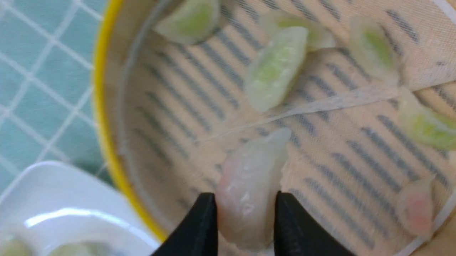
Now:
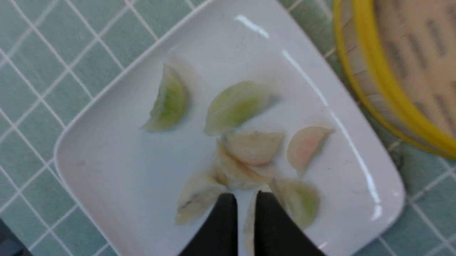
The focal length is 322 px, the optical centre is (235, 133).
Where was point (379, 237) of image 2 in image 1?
out of view
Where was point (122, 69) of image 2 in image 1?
out of view
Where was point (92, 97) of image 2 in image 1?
out of view
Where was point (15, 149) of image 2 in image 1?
out of view
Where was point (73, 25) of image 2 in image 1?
out of view
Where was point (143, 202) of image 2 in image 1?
out of view
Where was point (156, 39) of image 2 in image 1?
out of view
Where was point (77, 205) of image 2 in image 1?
out of view
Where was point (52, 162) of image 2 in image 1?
out of view
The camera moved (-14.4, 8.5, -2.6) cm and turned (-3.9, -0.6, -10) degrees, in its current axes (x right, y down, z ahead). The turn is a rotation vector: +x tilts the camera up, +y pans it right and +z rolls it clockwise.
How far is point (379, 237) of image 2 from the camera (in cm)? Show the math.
Same point in image 1: out of view, so can't triangulate
Estimated depth ≈ 29.6 cm
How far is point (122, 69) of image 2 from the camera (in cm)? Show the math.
Same point in image 1: out of view, so can't triangulate
Estimated depth ≈ 32.7 cm
